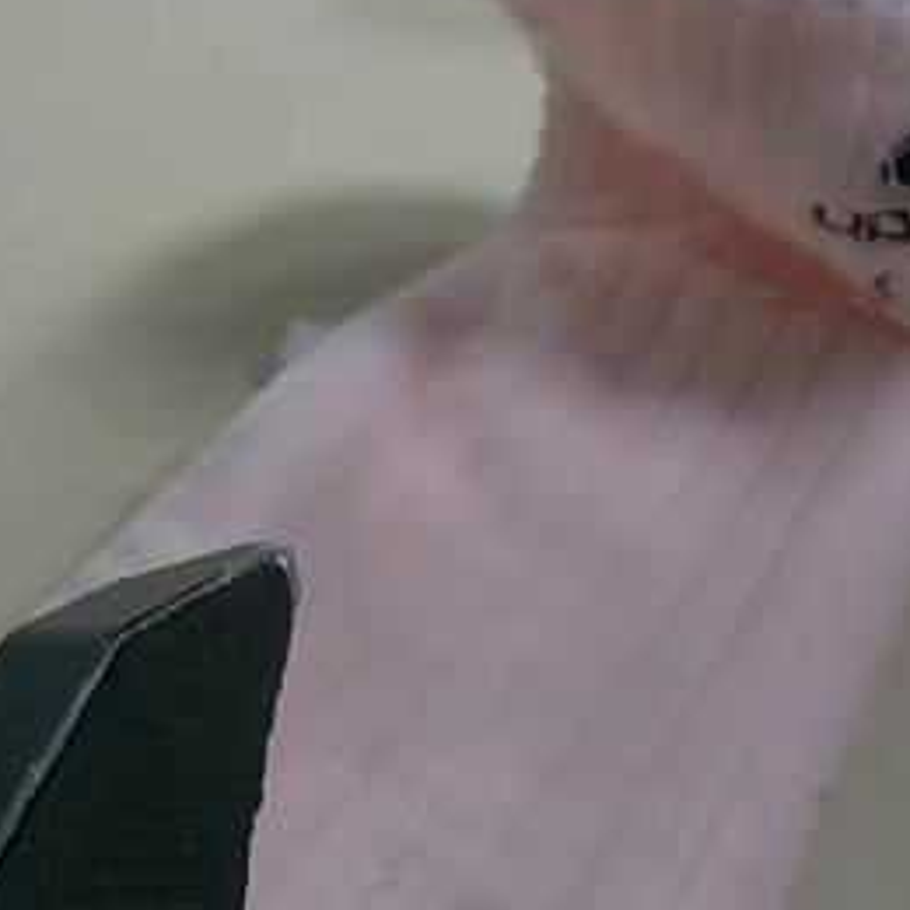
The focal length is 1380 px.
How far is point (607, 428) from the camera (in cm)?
28.4
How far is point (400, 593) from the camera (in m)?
0.236
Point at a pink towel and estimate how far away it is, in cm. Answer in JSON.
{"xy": [600, 491], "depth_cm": 27.1}
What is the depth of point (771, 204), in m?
0.299
